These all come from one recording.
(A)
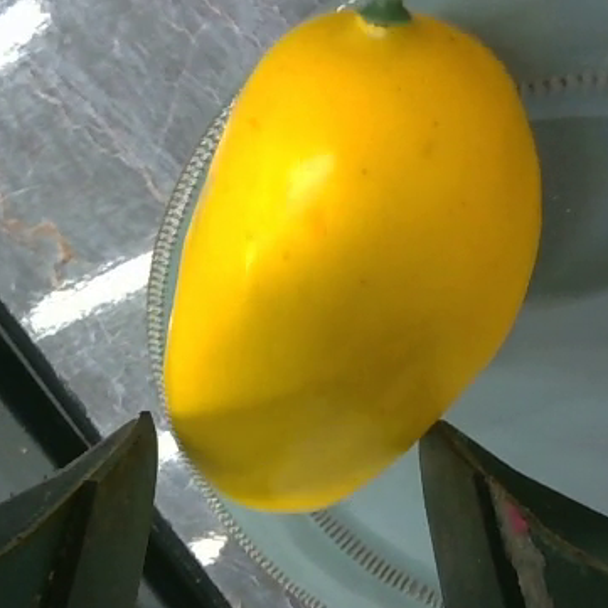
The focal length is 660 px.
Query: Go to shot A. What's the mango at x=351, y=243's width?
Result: 0.103 metres
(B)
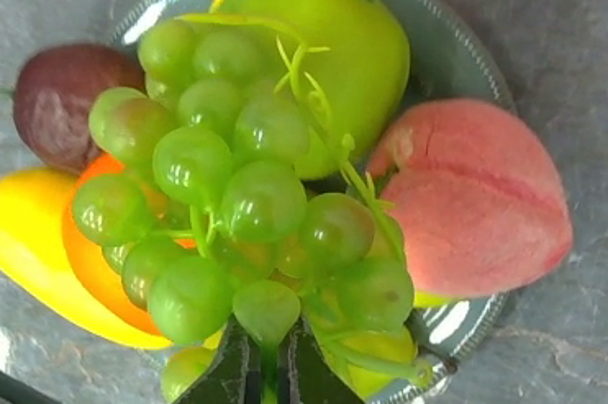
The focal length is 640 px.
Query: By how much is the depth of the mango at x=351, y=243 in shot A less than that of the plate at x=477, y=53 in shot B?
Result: 0.153 metres
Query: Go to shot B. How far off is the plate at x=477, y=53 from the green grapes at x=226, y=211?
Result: 0.163 metres
